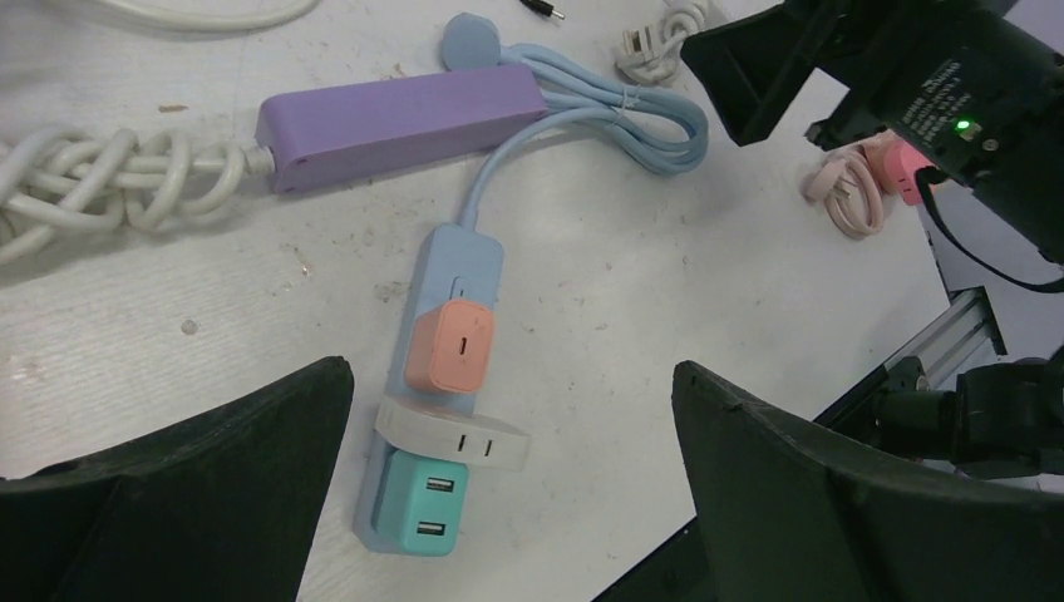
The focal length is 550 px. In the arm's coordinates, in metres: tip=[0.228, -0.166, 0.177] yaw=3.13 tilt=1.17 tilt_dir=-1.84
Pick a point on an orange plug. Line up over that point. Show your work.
Orange plug: at (448, 354)
Where the gripper would land: (360, 394)
Gap right in the image: about 0.022 m
Gap up in the image: about 0.016 m
Image right, in the arm's axes = (cos(yaw), sin(yaw)) = (cos(3.13), sin(3.13)) = (-1.000, 0.012)
Image up, in the arm's axes = (-sin(yaw), cos(yaw)) = (-0.012, -1.000)
Move = gap right * image right + gap up * image up = 0.022 * (-1.000, 0.012) + 0.016 * (-0.012, -1.000) = (-0.022, -0.016) m
Target = tip + move = (0.228, -0.166) + (-0.022, -0.016) = (0.206, -0.182) m
Length of the move = sqrt((-0.022)^2 + (-0.016)^2) = 0.027 m
Already lined up (within 0.02 m)? 0.027 >= 0.02, so no
